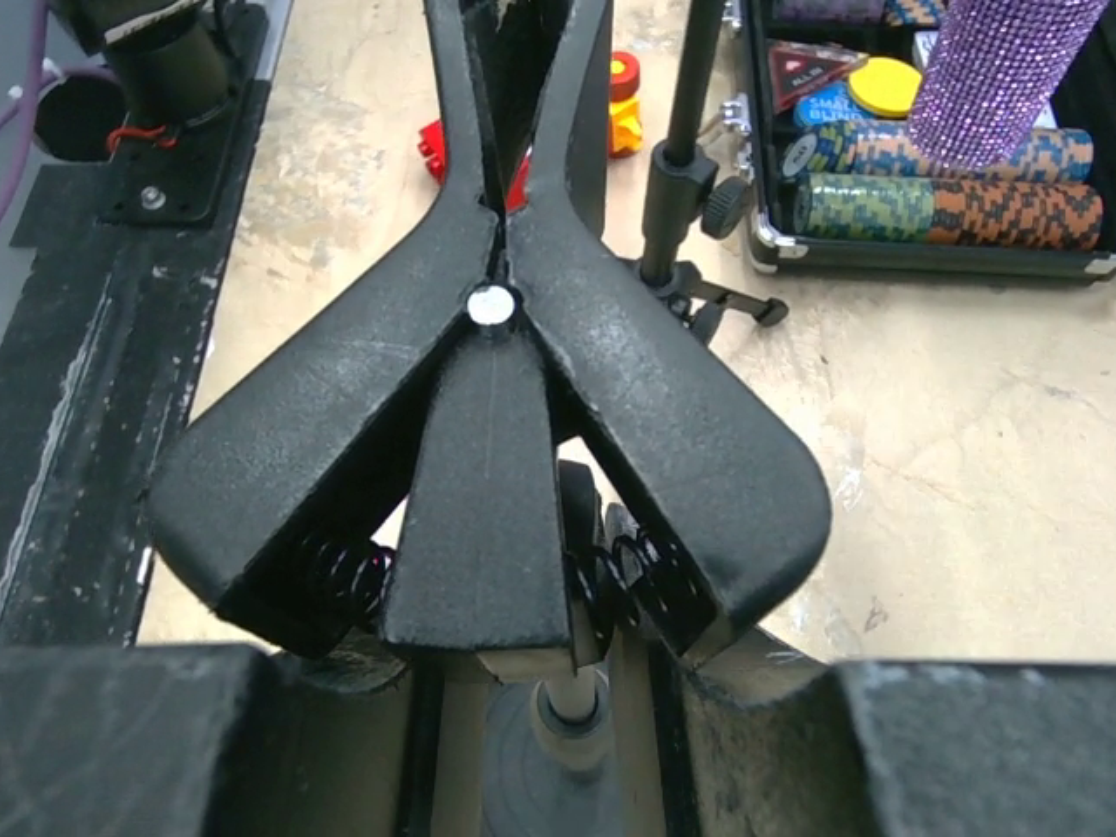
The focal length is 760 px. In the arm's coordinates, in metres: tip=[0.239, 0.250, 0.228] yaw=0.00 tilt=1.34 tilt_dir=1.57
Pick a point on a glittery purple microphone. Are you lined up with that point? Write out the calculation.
Glittery purple microphone: pixel (1007, 47)
Where the gripper would land if it went straight down: (546, 562)
Error right in the picture ≈ 0.126 m
Error up in the picture ≈ 0.143 m
Picture right, in the arm's axes = (cos(yaw), sin(yaw)) = (cos(0.00), sin(0.00)) = (1.000, 0.000)
Picture up, in the arm's axes = (-sin(yaw), cos(yaw)) = (0.000, 1.000)
Move = error right × picture right + error up × picture up = 0.126 × (1.000, 0.000) + 0.143 × (0.000, 1.000) = (0.126, 0.143) m
New position = tip + move = (0.239, 0.250) + (0.126, 0.143) = (0.365, 0.393) m
Length of the move = √(0.126² + 0.143²) = 0.191 m
Lined up (within 0.02 m)? 0.191 ≥ 0.02, so no
